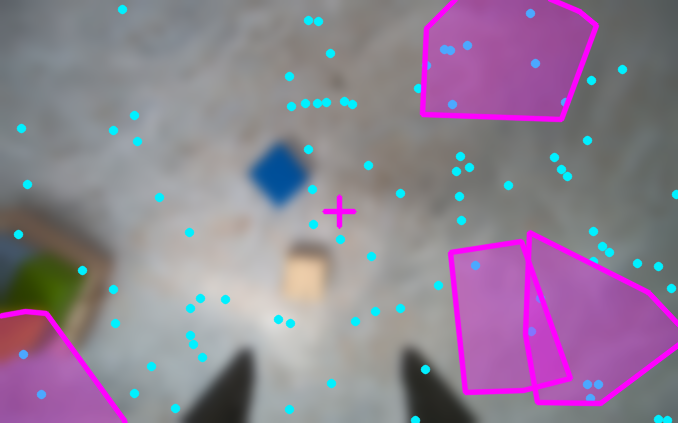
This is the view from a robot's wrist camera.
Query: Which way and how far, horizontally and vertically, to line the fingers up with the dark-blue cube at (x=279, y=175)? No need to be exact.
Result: Adjust 0.03 m left and 0.05 m up.
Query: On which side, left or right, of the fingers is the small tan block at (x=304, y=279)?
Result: Left!
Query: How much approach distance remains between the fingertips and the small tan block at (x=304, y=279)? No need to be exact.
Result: Approx. 0.08 m.
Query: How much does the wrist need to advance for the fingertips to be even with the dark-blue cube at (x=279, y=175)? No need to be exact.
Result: The dark-blue cube at (x=279, y=175): 0.09 m.
